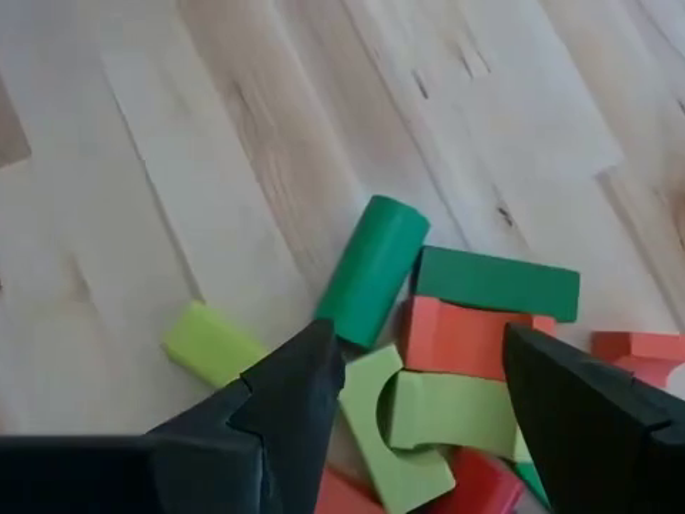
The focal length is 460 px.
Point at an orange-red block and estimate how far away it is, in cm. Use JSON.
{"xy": [451, 340], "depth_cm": 19.8}
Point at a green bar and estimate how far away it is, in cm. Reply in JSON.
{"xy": [495, 281], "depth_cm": 20.6}
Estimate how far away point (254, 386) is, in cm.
7.1
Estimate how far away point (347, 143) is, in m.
0.225
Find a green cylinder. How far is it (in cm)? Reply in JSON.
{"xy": [370, 270], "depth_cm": 18.9}
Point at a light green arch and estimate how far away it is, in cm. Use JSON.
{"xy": [415, 406], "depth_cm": 18.2}
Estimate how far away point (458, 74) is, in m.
0.236
